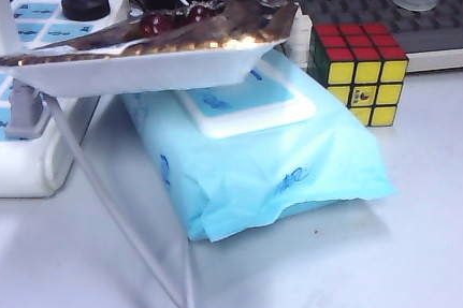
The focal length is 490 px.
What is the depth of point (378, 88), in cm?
33.7
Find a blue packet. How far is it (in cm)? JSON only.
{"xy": [261, 155], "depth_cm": 25.0}
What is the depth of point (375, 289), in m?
0.24
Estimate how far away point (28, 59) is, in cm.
21.0
